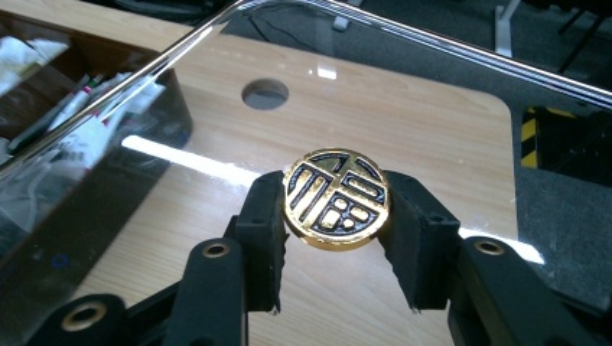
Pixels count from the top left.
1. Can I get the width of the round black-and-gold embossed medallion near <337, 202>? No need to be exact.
Around 3 centimeters across.
